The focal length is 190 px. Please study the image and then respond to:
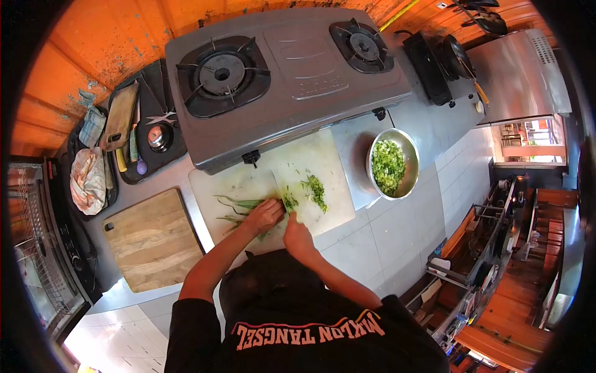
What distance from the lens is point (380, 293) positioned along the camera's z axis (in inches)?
72.29

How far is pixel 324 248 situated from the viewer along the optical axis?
1522 mm

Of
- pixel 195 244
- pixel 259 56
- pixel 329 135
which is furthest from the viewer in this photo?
pixel 329 135

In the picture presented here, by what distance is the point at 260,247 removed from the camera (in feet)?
1.778

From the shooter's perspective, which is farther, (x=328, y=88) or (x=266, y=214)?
(x=266, y=214)

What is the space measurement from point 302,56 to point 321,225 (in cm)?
51.2

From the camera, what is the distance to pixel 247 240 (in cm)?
48.7

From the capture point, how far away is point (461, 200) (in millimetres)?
2130

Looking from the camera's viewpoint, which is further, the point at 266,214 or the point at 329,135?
the point at 329,135

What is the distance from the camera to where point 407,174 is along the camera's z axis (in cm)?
68.9

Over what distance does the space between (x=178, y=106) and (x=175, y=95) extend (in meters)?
0.035

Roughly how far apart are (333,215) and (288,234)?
0.199 metres

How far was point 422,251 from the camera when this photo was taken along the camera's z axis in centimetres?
195.2

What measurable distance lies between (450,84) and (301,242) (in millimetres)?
1060

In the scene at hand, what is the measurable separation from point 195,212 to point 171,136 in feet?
0.809

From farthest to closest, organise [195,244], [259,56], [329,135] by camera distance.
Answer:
[329,135] → [195,244] → [259,56]

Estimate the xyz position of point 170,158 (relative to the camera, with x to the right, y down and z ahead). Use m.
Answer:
(-0.405, -0.084, 0.483)

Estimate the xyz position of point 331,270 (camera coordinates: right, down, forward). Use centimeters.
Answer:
(6.8, 19.7, 41.1)

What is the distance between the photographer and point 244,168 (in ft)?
1.735

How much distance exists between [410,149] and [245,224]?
2.148 feet

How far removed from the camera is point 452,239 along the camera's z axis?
6.983 ft

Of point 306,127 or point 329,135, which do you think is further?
point 329,135

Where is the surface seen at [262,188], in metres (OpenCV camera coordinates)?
(-0.116, 0.007, 0.554)
